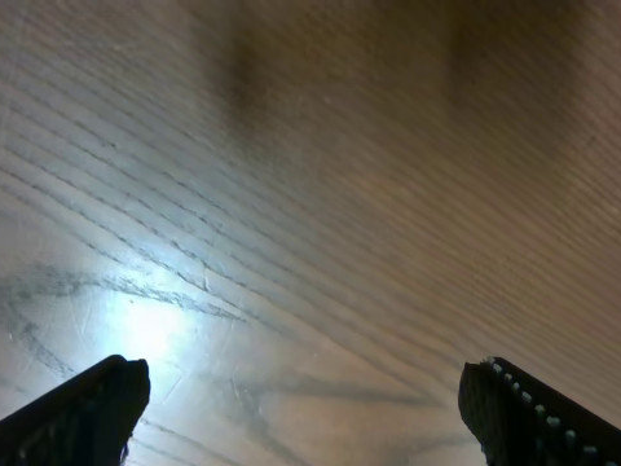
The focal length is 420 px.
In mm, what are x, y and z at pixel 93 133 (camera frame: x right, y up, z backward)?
(-79, 36, -151)

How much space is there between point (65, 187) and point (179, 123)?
49mm

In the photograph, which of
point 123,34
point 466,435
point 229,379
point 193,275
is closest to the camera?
point 123,34

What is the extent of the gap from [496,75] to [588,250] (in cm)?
10.0

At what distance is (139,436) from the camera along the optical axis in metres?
0.203

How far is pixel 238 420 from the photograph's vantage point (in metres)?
0.208

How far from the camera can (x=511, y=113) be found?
171 millimetres

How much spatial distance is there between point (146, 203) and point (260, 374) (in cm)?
9.6

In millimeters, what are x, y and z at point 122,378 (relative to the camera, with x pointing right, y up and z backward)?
(-41, -32, -91)

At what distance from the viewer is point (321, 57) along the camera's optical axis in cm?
15.3

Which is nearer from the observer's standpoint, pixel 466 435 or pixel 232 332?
pixel 232 332

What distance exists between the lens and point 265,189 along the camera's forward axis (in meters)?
0.168

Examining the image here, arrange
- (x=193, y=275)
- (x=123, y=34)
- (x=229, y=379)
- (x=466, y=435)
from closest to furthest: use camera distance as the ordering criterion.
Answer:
1. (x=123, y=34)
2. (x=193, y=275)
3. (x=229, y=379)
4. (x=466, y=435)

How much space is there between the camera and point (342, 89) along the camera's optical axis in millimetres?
158

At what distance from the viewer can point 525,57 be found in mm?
164

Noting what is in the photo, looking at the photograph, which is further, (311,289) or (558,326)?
(558,326)

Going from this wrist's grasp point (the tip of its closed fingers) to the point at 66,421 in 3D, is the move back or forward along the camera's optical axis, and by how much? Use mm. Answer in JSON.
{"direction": "back", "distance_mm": 25}

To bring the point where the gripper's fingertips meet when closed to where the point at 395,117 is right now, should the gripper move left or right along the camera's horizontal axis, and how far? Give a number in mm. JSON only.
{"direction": "right", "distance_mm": 35}

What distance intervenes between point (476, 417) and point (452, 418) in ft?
0.485

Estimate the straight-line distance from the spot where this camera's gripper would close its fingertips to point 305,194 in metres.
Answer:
0.091

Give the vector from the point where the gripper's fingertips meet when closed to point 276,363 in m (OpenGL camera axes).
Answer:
(-0.015, -0.028, -0.104)

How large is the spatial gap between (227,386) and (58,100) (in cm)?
14.0

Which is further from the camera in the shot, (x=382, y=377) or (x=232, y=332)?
(x=382, y=377)

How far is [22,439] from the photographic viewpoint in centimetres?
6.1

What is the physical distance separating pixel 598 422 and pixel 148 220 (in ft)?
0.499

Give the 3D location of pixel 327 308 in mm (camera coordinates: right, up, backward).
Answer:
(8, -34, -192)

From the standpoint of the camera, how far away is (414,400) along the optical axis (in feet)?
0.721
